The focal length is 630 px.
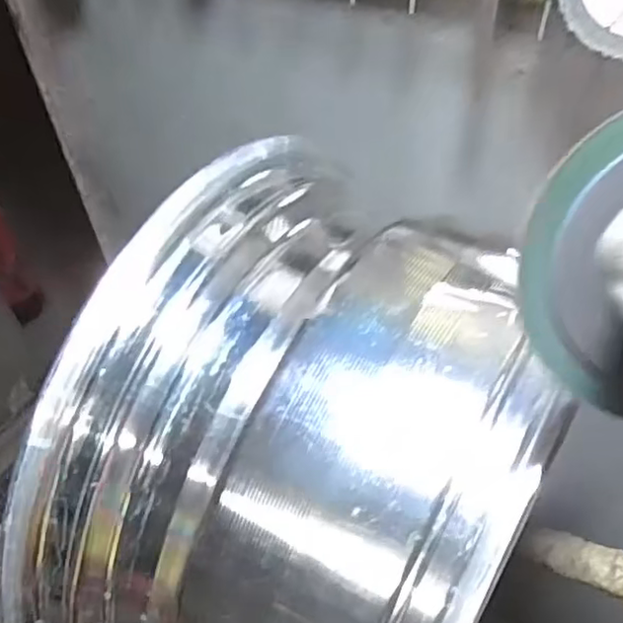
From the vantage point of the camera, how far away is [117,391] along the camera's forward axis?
0.334m

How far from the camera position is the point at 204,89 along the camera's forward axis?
0.843 metres

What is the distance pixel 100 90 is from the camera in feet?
2.992

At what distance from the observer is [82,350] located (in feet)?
1.085

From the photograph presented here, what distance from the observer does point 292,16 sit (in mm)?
707

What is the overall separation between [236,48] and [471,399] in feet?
1.950

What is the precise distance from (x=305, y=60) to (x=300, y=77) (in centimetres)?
2.0

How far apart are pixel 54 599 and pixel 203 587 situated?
108 mm

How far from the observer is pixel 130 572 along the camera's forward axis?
0.335m

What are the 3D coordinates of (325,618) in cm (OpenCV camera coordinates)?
(0.6, 14.5, 26.8)

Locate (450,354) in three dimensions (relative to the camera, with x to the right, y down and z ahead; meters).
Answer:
(0.067, 0.027, 0.312)

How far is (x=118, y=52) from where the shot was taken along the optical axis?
0.869 m

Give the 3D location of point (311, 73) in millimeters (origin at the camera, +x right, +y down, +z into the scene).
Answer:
(-2, -225, 745)

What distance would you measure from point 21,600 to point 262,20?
2.007 feet

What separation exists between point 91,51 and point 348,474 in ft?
2.494

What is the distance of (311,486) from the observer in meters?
0.286

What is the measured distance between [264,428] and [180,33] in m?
0.624

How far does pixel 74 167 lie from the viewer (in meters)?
0.988
